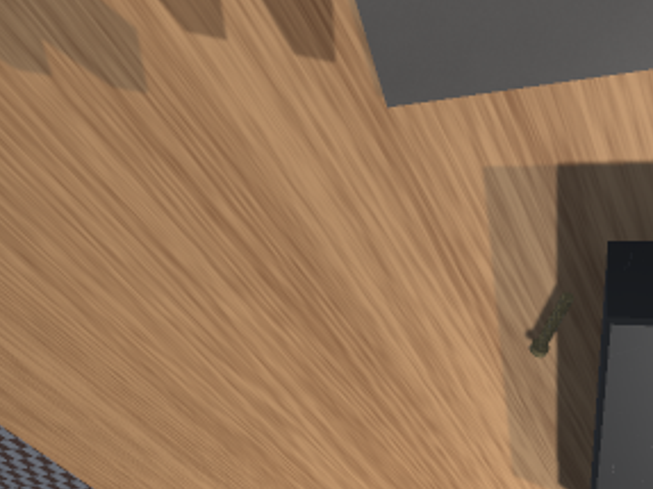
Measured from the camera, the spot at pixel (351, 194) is 18.1 cm away.
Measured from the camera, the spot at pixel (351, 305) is 20.9 cm away.
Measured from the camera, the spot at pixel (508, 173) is 15.9 cm away.
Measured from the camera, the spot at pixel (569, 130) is 14.6 cm away.
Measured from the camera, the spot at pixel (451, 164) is 16.3 cm away.
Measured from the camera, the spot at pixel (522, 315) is 18.6 cm away.
